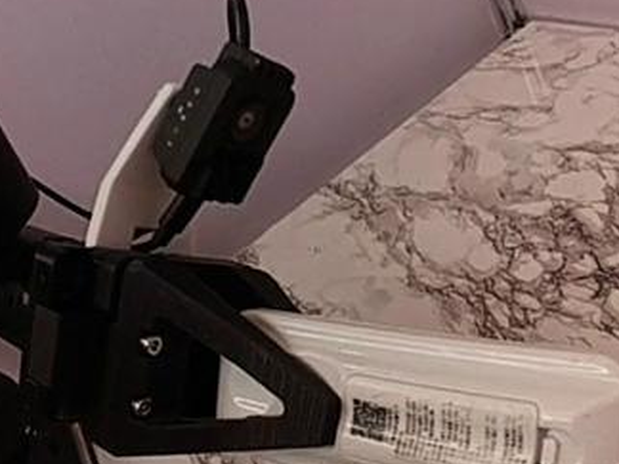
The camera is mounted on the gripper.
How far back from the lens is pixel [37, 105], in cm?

Roughly 62.0 cm

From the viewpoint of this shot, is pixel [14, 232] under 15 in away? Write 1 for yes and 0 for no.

1

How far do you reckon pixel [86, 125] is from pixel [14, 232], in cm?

Roughly 42.6 cm

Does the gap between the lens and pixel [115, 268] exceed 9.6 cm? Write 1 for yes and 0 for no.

1

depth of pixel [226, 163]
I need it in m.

Roughly 0.228 m

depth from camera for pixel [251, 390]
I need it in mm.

Roughly 201 mm

